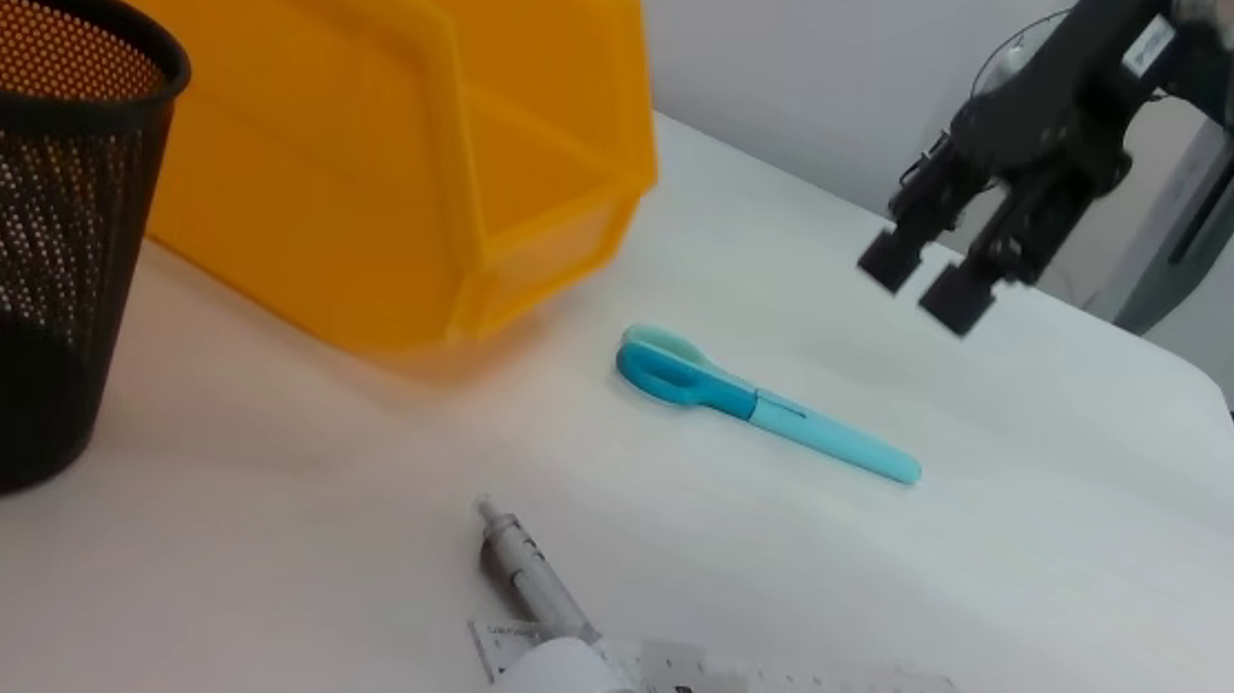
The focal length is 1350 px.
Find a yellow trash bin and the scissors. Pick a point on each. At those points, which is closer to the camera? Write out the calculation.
Yellow trash bin: pixel (410, 147), depth ≈ 38.4 cm
Scissors: pixel (656, 359), depth ≈ 48.9 cm
Depths: 38.4 < 48.9
Closer to the camera: yellow trash bin
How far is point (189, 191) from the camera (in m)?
0.429
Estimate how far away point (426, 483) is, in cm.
38.7
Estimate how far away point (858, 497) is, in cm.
47.8
